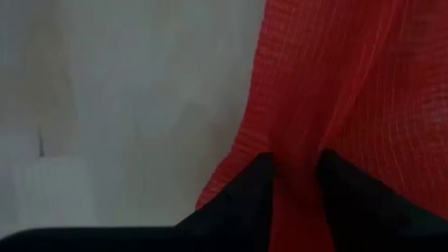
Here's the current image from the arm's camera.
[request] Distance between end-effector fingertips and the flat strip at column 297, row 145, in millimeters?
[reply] 7
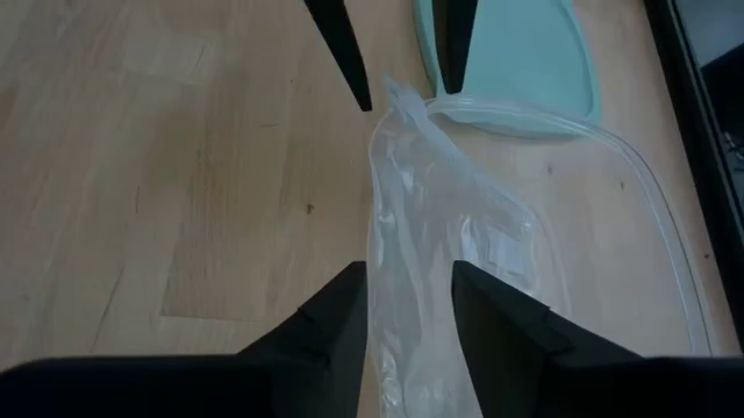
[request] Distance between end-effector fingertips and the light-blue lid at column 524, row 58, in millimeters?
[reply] 250
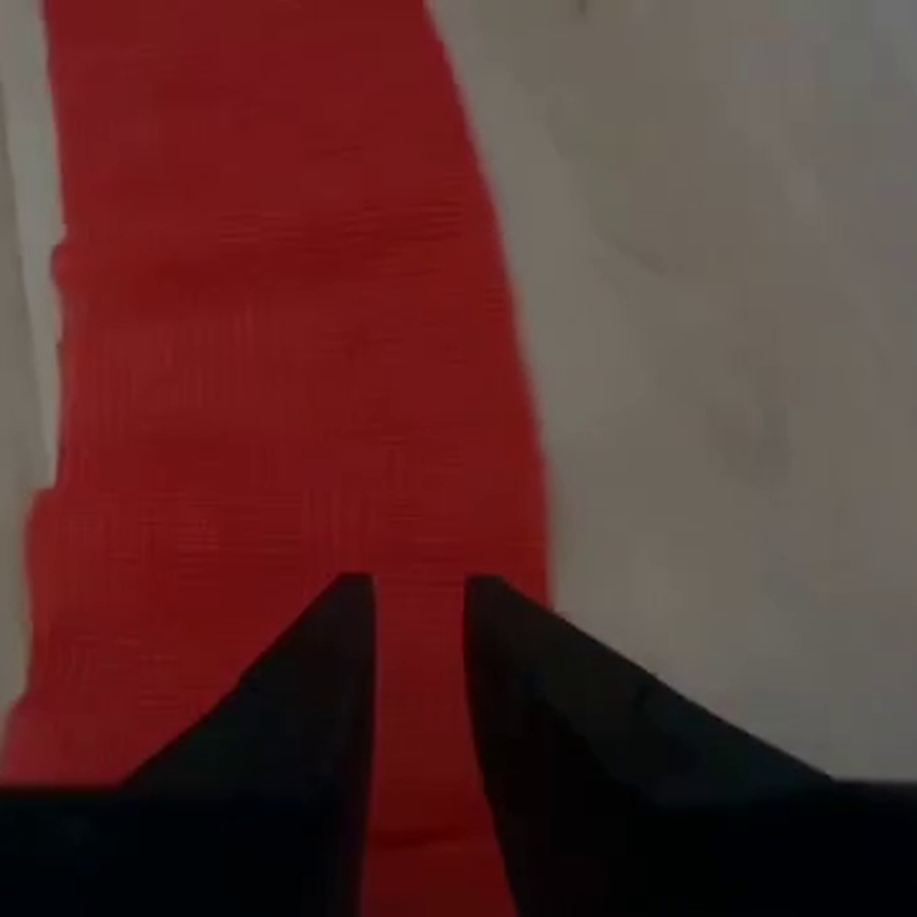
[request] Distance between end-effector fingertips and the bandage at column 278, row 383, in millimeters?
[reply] 69
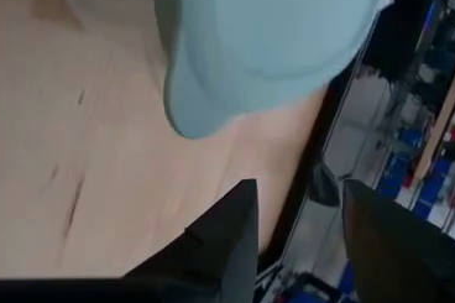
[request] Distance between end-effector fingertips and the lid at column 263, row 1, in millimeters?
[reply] 64
